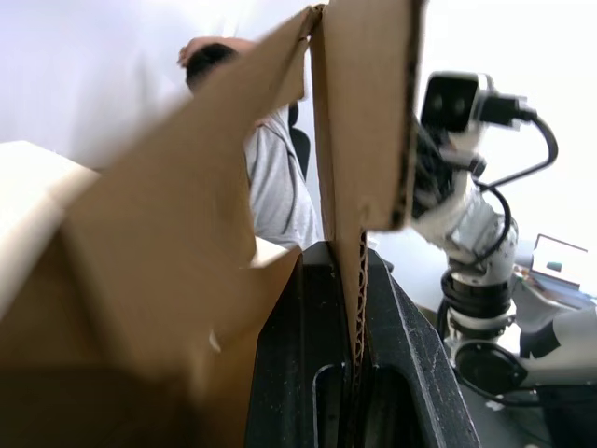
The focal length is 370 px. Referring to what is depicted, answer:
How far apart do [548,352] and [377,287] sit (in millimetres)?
369

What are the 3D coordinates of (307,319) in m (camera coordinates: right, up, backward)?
(0.001, -0.018, -0.066)

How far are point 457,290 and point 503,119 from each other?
17.6 cm

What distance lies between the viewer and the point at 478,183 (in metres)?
0.298

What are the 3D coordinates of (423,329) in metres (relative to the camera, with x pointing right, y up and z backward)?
(0.023, -0.020, -0.067)

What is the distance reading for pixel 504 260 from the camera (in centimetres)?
31.8

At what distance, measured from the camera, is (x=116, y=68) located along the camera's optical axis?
0.833 m

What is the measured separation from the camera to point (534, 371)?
34.3cm

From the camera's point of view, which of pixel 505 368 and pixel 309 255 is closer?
pixel 309 255

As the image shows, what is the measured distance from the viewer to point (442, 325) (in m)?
0.382

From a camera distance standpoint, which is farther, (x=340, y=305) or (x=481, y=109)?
(x=481, y=109)

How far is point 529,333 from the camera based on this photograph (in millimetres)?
359

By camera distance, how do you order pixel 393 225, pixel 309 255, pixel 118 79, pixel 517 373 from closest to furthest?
pixel 393 225 → pixel 309 255 → pixel 517 373 → pixel 118 79

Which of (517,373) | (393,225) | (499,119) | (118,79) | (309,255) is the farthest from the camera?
(118,79)

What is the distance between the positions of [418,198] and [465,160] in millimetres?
42

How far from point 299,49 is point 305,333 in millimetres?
58

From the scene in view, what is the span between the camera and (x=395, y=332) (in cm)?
6.2

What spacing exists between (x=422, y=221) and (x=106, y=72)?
0.825m

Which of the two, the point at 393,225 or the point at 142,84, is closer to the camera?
the point at 393,225

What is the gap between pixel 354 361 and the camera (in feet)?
0.201

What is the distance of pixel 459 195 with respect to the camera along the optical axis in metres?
0.258

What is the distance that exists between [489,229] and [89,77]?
847mm

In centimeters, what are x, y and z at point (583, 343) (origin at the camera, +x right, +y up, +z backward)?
(25.7, -11.1, -32.6)
